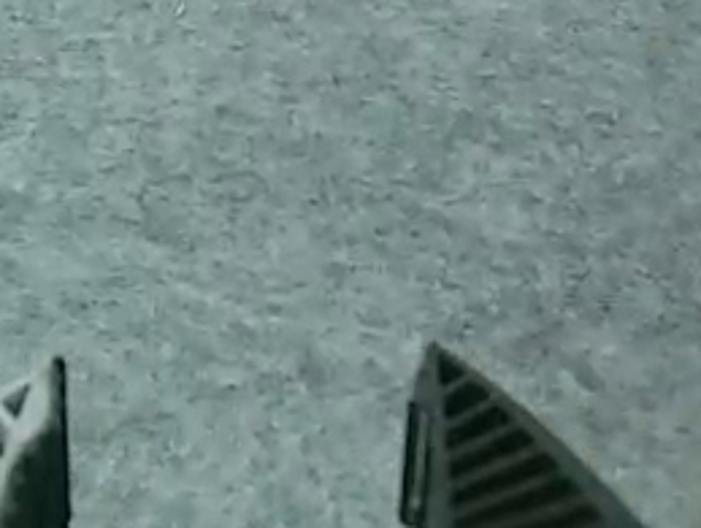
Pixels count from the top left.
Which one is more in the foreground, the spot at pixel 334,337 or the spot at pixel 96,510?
the spot at pixel 96,510
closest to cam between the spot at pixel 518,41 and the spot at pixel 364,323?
The spot at pixel 364,323 is closest.
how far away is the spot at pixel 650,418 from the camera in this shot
About 27.0 cm.
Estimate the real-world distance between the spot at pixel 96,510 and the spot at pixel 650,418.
That's roughly 11.8 cm.
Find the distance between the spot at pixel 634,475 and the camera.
Estimated at 25.9 cm.
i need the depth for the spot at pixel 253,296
27.7 cm.
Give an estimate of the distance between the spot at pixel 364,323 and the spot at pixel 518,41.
It's about 12.1 cm.
